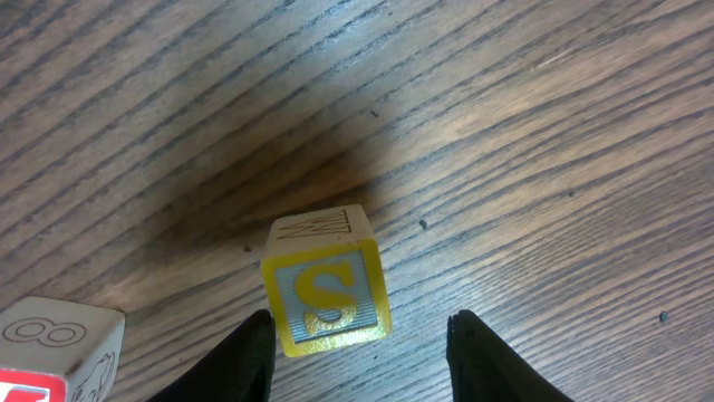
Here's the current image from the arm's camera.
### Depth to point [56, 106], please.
4.0 in

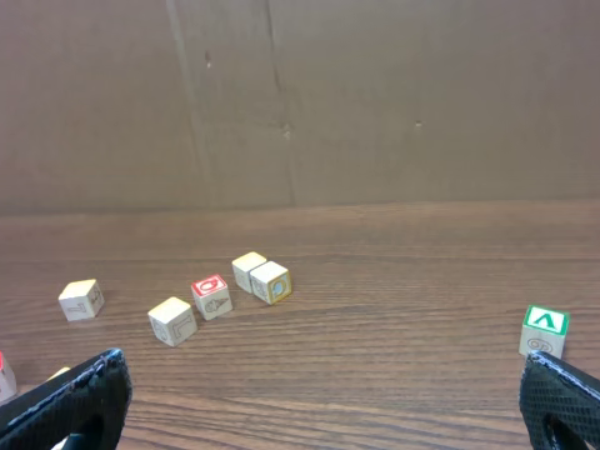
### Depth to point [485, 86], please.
20.4 in

